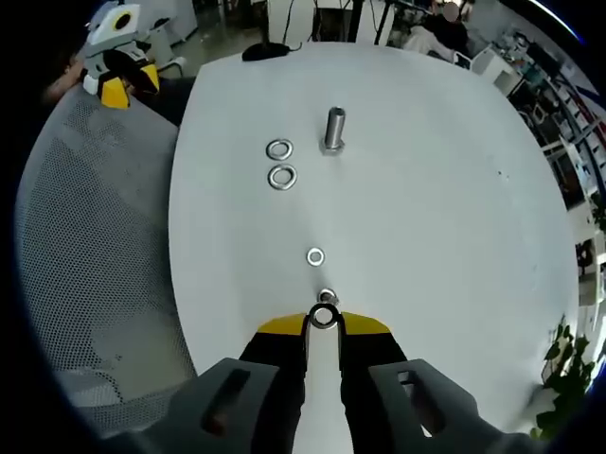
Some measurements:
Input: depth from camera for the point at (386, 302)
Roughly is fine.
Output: about 21 cm
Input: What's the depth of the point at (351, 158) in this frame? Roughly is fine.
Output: about 26 cm
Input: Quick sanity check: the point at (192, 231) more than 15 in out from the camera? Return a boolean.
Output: false
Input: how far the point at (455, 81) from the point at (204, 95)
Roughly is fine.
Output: about 71 cm
